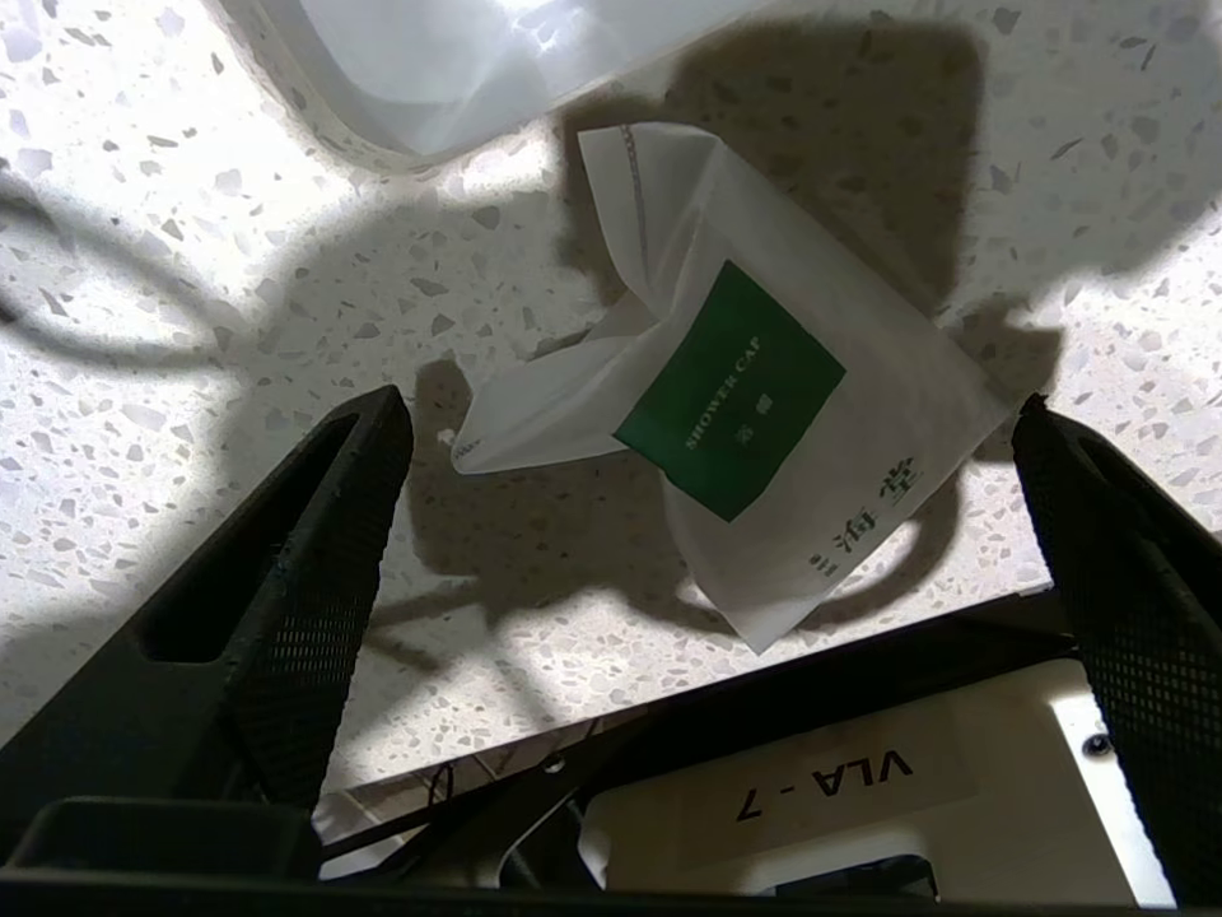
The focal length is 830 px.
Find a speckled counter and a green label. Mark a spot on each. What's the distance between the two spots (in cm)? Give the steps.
Speckled counter: at (88, 383), depth ≈ 15.2 cm
Green label: at (730, 383), depth ≈ 11.3 cm
Difference across the image ≈ 11.4 cm
Depth difference = 15.2 - 11.3 = 3.9 cm
Total distance = √(difference across the image² + depth difference²) = √(11.4² + 3.9²) = 12.0 cm
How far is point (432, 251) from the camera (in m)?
0.14
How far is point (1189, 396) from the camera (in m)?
0.15
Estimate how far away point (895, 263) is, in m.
0.14
